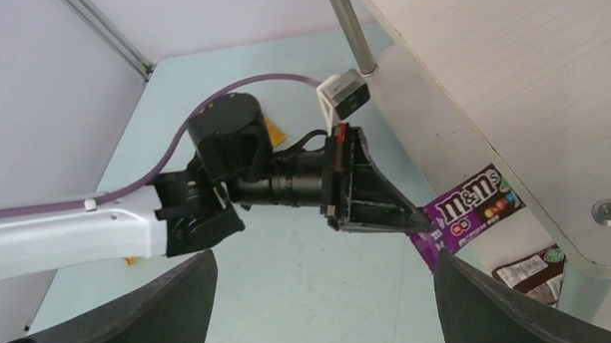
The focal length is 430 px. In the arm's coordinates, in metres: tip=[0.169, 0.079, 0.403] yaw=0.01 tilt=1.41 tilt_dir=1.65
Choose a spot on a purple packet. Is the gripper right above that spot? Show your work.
Purple packet: pixel (481, 200)
Where the gripper would land: (370, 305)
Offset right in the picture ≈ 0.056 m
Offset up in the picture ≈ 0.153 m
Picture right, in the arm's axes = (cos(yaw), sin(yaw)) = (cos(0.01), sin(0.01)) = (1.000, 0.010)
Picture up, in the arm's axes = (-sin(yaw), cos(yaw)) = (-0.010, 1.000)
Move = offset right × picture right + offset up × picture up = 0.056 × (1.000, 0.010) + 0.153 × (-0.010, 1.000) = (0.054, 0.154) m
Target = tip + move = (0.169, 0.079) + (0.054, 0.154) = (0.223, 0.233) m
Length of the move = √(0.054² + 0.154²) = 0.163 m
Lined up (within 0.02 m)? 0.163 ≥ 0.02, so no
